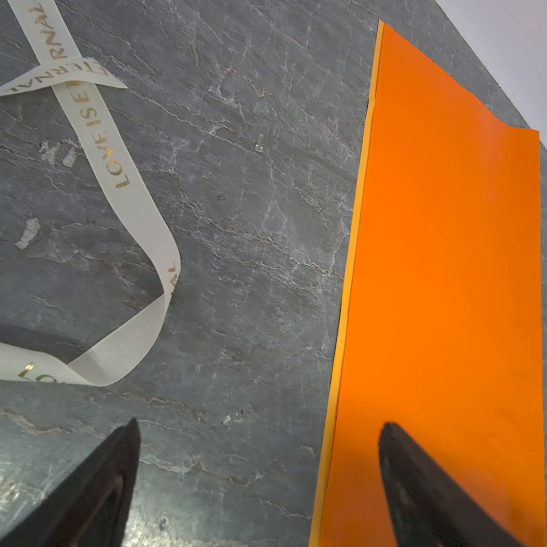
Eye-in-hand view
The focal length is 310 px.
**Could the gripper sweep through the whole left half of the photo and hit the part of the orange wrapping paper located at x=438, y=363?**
no

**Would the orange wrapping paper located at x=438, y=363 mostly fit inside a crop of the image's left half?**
no

